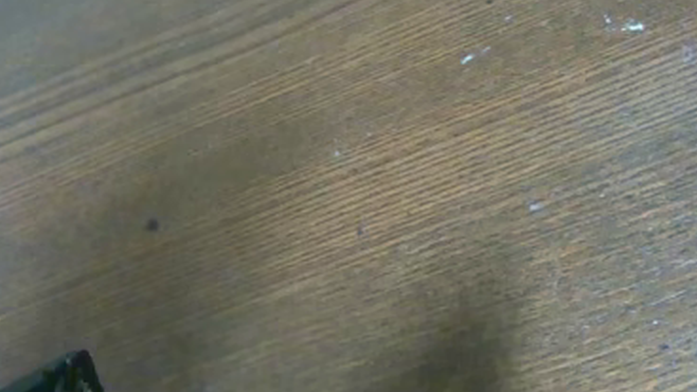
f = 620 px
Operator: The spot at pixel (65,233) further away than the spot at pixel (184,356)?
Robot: yes
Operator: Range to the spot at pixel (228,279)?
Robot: 211mm
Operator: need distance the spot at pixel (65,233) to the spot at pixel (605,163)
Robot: 196mm
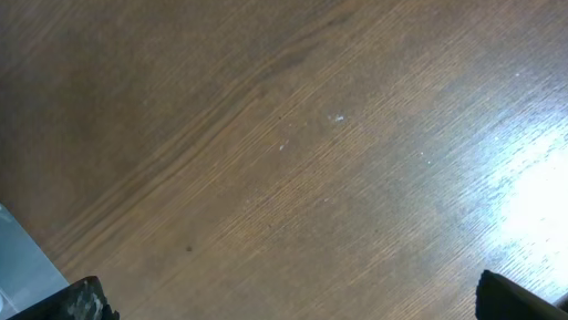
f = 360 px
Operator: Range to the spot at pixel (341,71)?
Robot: 314mm
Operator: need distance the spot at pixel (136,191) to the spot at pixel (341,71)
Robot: 217mm
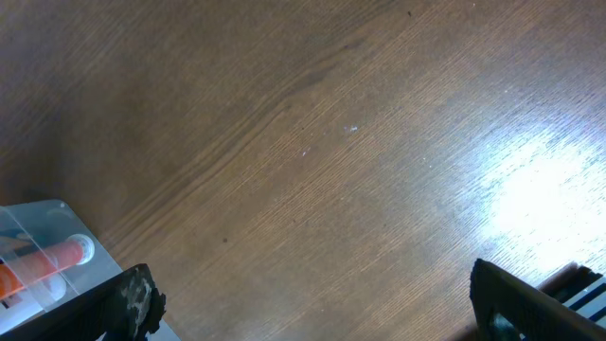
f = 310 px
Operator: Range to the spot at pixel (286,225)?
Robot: 330mm
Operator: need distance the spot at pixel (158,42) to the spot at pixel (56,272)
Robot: 253mm
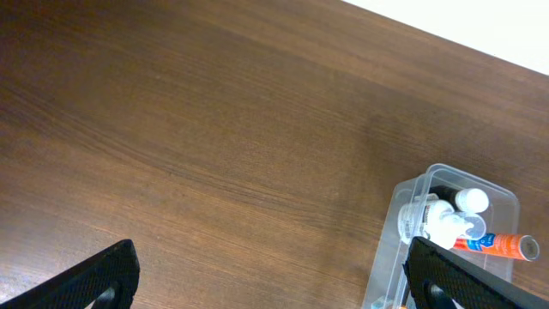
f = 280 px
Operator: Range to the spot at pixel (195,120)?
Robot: 449mm
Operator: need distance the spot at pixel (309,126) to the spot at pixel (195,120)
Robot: 187mm
